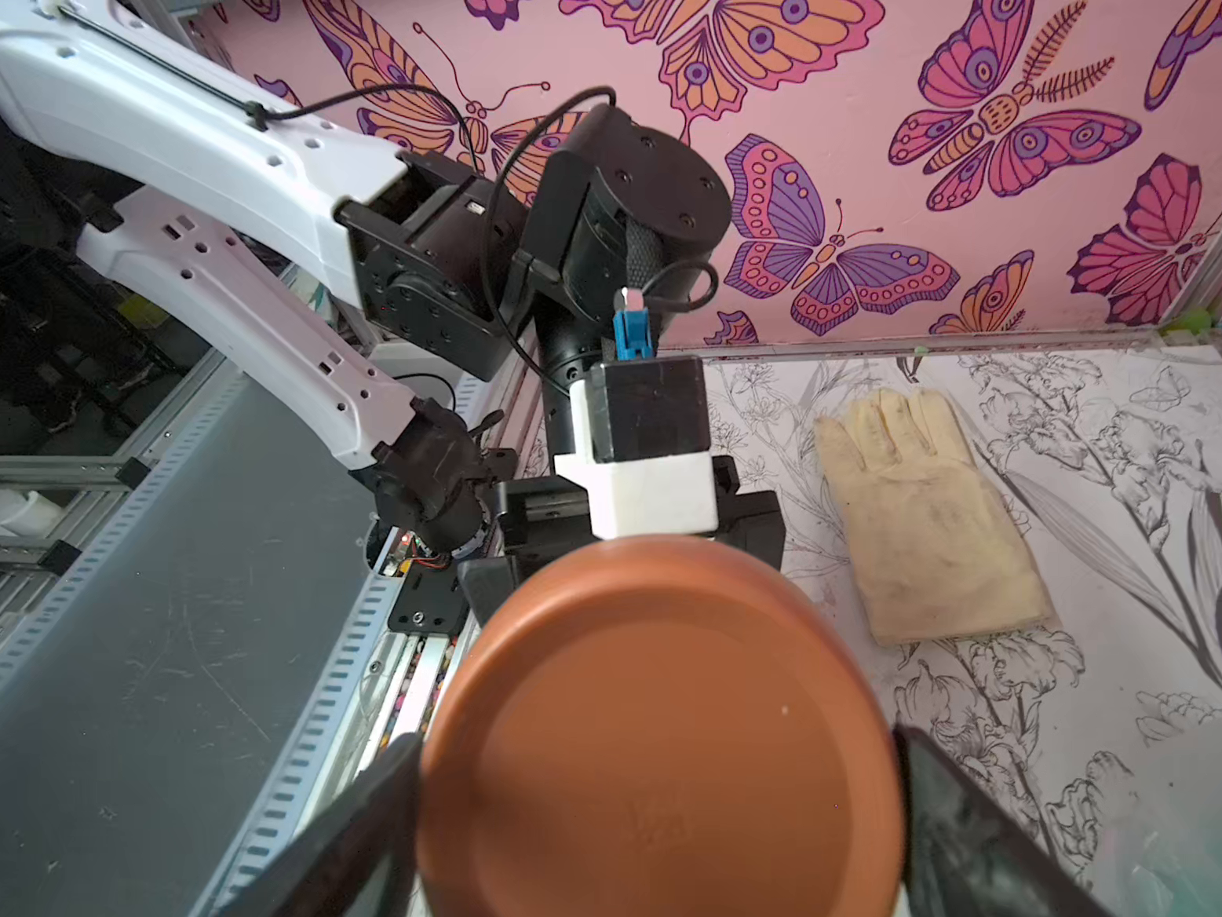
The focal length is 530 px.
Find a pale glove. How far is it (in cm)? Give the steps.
Location: (929, 515)
Edge pixels: (891, 389), (967, 637)
Size in pixels = sqrt((967 - 891)**2 + (637 - 389)**2) = 259 px
True size ~ 23.8 cm
Distance = focal length * true size / size in pixels = 530 * 23.8 / 259 = 48.7 cm
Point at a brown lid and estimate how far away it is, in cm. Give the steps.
Location: (660, 759)
Edge pixels: (428, 738), (890, 738)
Size in pixels = 890 - 428 = 462 px
True size ~ 7.1 cm
Distance = focal length * true size / size in pixels = 530 * 7.1 / 462 = 8.1 cm
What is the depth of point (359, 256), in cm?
23.0
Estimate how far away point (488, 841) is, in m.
0.082
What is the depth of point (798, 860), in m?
0.082
